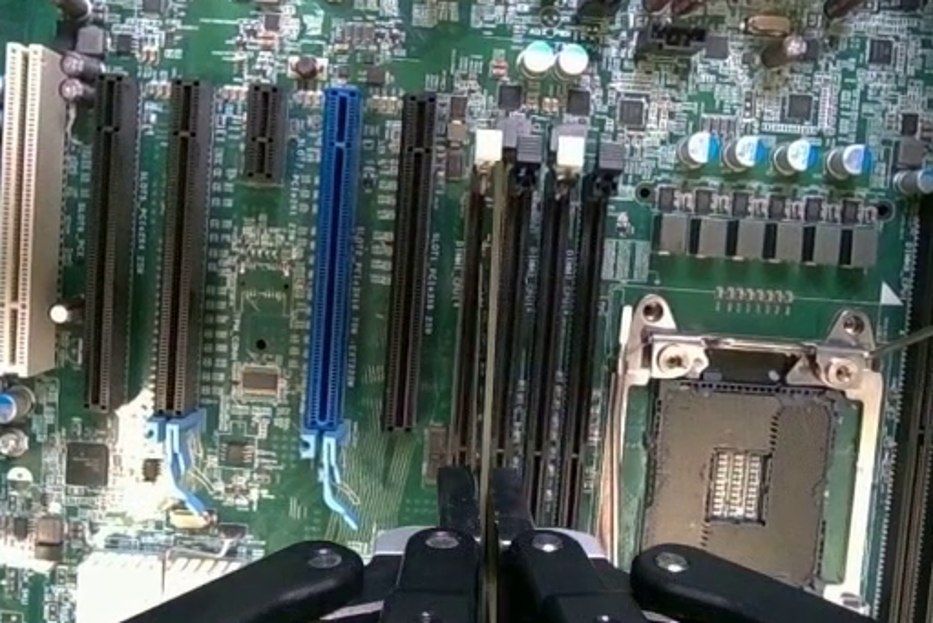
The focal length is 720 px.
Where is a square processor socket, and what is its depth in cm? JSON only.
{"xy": [742, 470], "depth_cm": 19.9}
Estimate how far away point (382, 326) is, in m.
0.20
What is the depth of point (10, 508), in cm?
20.0
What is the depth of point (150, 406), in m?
0.20
